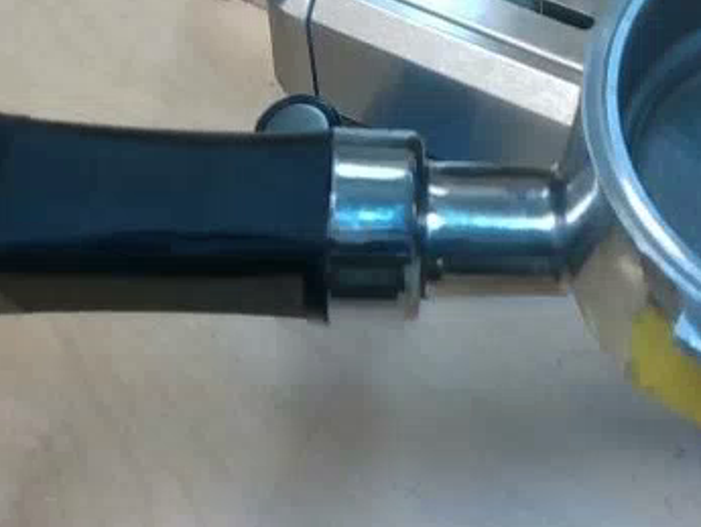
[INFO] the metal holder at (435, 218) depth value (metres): 0.160
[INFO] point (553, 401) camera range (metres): 0.358
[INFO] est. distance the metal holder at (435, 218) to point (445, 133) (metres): 0.216
